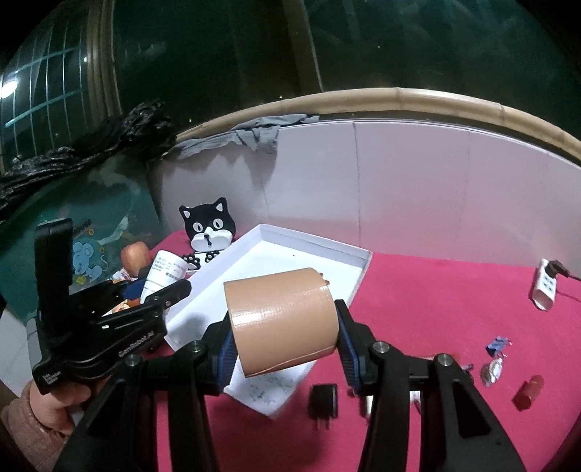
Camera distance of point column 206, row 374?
About 0.065 metres

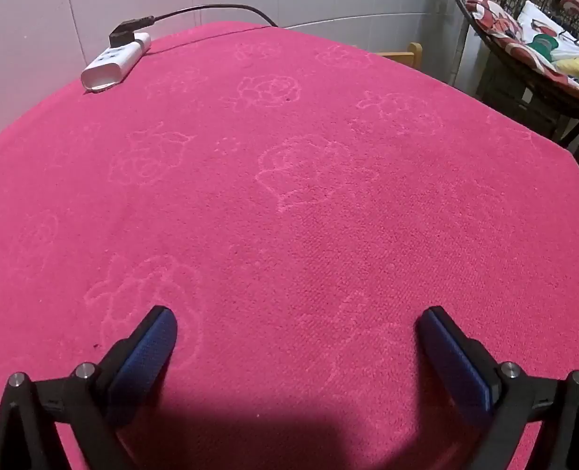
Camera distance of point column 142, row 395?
About 0.073 metres

